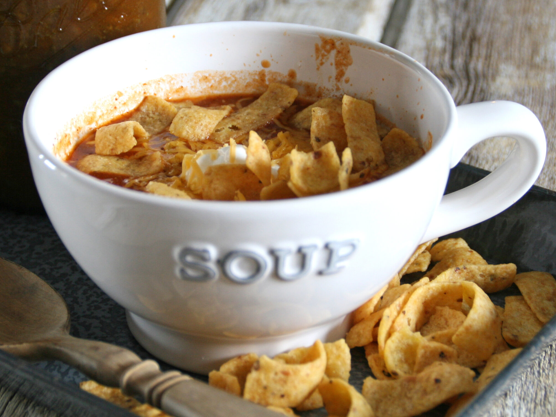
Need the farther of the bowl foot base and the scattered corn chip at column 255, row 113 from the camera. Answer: It would be the scattered corn chip.
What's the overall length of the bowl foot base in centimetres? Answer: It comes to about 5.6 centimetres.
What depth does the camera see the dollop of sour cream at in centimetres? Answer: Close to 32.3 centimetres.
